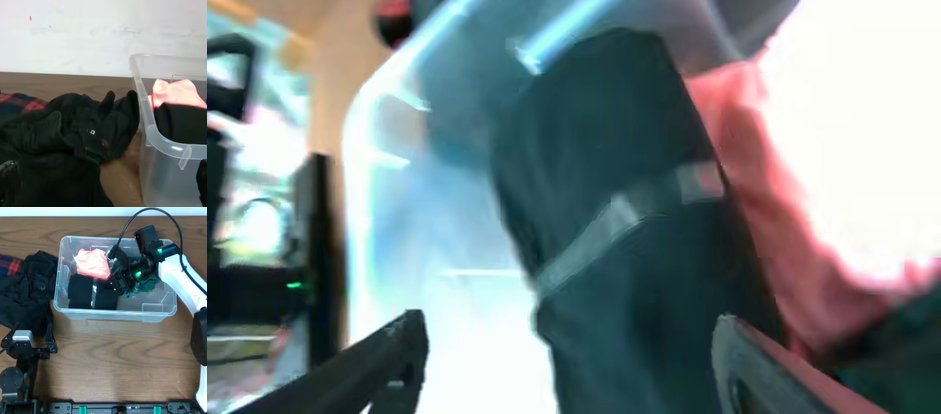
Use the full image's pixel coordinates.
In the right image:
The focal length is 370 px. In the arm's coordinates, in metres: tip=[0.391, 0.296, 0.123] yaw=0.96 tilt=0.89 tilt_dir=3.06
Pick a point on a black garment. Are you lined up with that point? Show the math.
Black garment: at (643, 253)
Going straight down, the gripper lands at: (634, 338)
Error right in the image ≈ 0.005 m
Error up in the image ≈ 0.029 m
Image right, in the arm's axes = (cos(yaw), sin(yaw)) = (cos(0.96), sin(0.96)) = (0.574, 0.819)
Image up, in the arm's axes = (-sin(yaw), cos(yaw)) = (-0.819, 0.574)
Move = error right · image right + error up · image up = 0.005 · (0.574, 0.819) + 0.029 · (-0.819, 0.574) = (-0.021, 0.021) m
Goal = tip + move = (0.391, 0.296) + (-0.021, 0.021) = (0.370, 0.317) m
Distance to move = √((-0.021)² + 0.021²) = 0.030 m
Lined up (within 0.02 m)? 0.030 ≥ 0.02, so no
